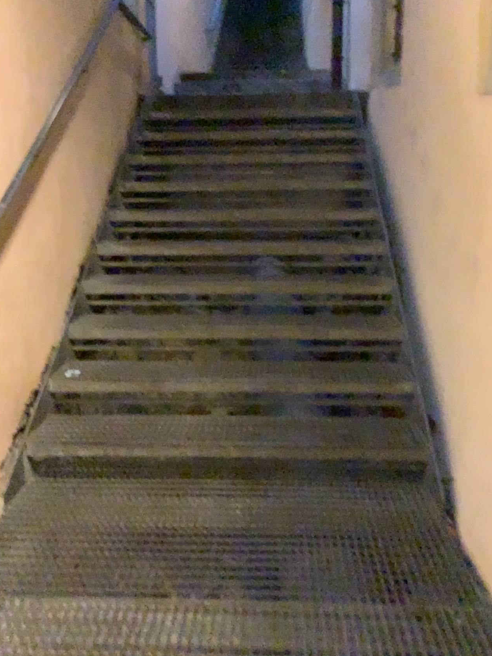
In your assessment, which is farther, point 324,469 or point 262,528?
point 324,469

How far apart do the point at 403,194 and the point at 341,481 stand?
1767mm

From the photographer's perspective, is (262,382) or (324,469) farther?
(262,382)

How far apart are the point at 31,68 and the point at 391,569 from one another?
2477 mm

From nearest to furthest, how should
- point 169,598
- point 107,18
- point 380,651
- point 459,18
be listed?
point 380,651 < point 169,598 < point 459,18 < point 107,18

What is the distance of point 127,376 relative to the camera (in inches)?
110

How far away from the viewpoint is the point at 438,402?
266 cm

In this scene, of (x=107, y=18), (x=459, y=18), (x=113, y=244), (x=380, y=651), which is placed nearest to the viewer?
(x=380, y=651)

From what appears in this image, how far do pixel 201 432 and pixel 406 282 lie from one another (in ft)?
4.96

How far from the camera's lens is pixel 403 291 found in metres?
3.40

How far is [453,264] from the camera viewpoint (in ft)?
8.48

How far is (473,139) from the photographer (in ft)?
7.54

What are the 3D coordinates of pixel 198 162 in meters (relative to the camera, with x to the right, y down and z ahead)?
(-0.32, -1.12, 4.16)

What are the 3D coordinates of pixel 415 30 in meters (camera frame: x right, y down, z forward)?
(0.91, -1.60, 3.28)

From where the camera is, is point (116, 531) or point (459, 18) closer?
point (116, 531)

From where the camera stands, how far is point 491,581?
72.3 inches

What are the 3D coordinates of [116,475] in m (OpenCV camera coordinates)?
(-0.54, 0.61, 2.58)

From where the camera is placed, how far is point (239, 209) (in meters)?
3.68

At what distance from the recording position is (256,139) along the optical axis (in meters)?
4.40

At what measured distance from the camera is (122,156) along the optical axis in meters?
4.28

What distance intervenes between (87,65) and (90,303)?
4.57 feet

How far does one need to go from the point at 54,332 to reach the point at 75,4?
6.04ft

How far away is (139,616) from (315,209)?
2541 millimetres
